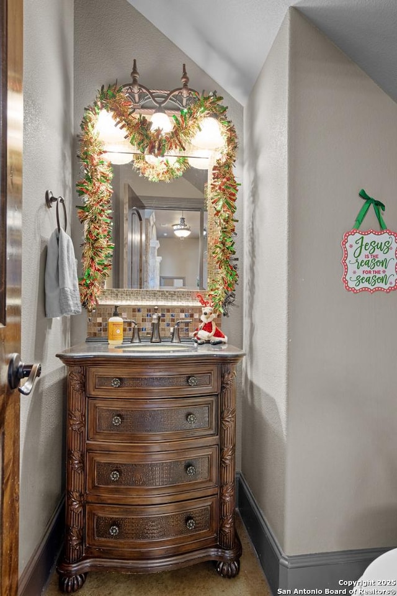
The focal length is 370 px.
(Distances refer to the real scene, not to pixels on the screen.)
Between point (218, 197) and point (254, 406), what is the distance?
47.1 inches

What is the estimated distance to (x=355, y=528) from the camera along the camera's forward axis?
153 centimetres

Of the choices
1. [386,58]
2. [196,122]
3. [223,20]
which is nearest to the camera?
[386,58]

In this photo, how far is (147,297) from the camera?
219 cm

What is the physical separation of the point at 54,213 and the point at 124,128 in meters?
0.69

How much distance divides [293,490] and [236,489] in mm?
849

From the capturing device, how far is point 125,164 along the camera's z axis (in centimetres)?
217

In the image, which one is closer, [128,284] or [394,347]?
[394,347]

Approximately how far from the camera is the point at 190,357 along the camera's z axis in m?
1.59

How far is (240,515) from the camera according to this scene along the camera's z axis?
216cm

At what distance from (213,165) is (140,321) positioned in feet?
3.38

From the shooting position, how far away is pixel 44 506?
5.40 ft

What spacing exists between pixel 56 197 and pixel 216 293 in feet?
3.24

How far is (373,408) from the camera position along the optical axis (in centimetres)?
155

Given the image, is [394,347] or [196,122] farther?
[196,122]

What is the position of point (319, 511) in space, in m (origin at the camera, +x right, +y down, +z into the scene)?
(0.49, 0.87, 1.51)

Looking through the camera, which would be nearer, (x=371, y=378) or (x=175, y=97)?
(x=371, y=378)

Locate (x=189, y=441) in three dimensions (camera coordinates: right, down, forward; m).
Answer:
(-0.04, 0.62, 1.61)

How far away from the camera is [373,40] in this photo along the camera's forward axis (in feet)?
4.77

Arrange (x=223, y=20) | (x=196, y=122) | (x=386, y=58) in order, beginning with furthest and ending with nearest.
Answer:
1. (x=196, y=122)
2. (x=223, y=20)
3. (x=386, y=58)

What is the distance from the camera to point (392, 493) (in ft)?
5.09

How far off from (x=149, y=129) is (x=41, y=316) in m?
1.22

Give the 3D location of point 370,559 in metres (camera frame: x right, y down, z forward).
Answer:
(0.71, 1.08, 1.53)
